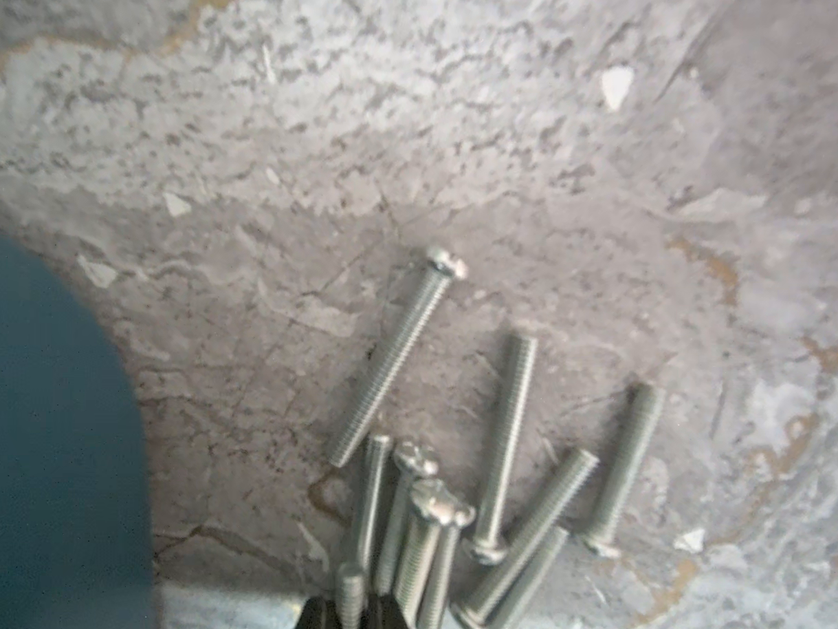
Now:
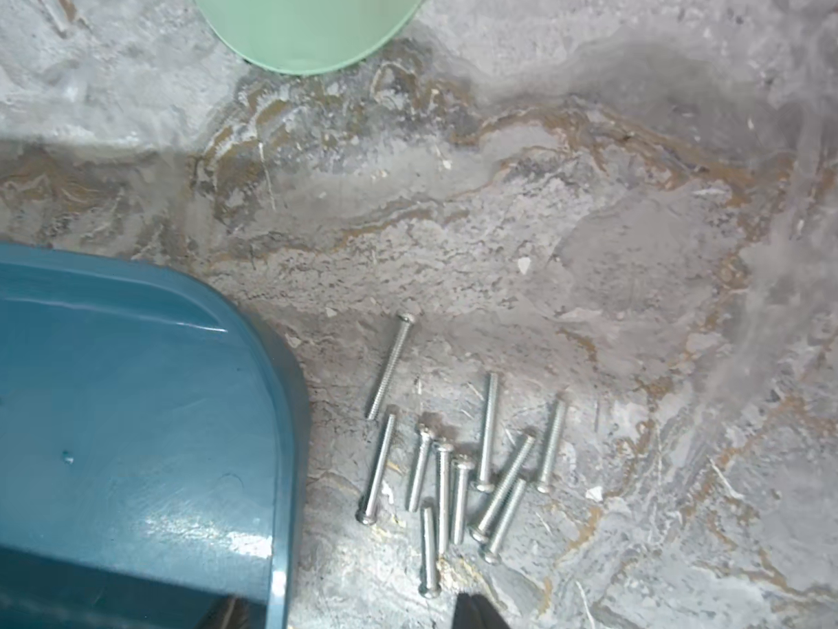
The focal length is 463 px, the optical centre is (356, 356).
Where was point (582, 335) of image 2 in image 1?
[718, 251]
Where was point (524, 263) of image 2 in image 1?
[618, 82]
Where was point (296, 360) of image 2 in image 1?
[111, 315]
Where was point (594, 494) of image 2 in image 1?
[691, 542]
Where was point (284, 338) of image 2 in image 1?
[77, 266]
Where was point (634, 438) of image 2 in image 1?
[778, 447]
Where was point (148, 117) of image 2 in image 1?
out of view
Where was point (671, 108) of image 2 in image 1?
out of view
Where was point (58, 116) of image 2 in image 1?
out of view
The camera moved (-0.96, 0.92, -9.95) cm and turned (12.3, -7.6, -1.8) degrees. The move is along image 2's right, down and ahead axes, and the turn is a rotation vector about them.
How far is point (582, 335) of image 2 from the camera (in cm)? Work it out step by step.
Match in image 1: (718, 251)
Lens distortion: small
Corrected for the turn = (718, 251) rotated by (-12.3, 7.6, 1.8) degrees = (820, 359)
Shift in x = 820 - 582 = 238 px
Pixels from centre = 820 - 356 = 464 px
Depth = (focal length × move right - pixels from centre × move ahead) / shift = (463 × (-0.96) - 464 × (-9.95)) / 238 = (-444.48 - (-4616.8)) / 238 = 4172.32 / 238 = 17.5 cm
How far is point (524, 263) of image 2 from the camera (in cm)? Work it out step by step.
Match in image 1: (618, 82)
Lens distortion: small, but non-square pixels can throw off triangulation
Estimated depth ≈ 17.7 cm
